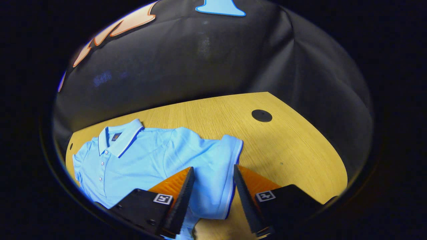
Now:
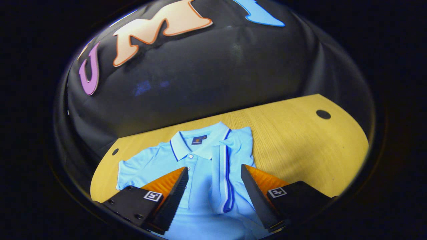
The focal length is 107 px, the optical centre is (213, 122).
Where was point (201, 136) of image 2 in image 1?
[120, 133]
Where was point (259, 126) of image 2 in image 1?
[168, 125]
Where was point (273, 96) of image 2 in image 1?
[203, 91]
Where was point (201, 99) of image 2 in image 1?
[124, 94]
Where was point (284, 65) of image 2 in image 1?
[223, 57]
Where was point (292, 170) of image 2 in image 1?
hidden
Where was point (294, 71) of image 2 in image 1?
[238, 64]
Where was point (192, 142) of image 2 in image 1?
[112, 139]
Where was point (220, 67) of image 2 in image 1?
[143, 61]
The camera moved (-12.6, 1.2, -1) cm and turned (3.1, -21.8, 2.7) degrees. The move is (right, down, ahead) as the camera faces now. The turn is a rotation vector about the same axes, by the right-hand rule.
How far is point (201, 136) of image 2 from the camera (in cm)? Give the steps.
Match in image 1: (120, 133)
Lens distortion: too large to triangulate
Depth ≈ 28.2 cm
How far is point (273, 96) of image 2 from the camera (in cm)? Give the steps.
Match in image 1: (203, 91)
Lens distortion: too large to triangulate
Depth ≈ 32.1 cm
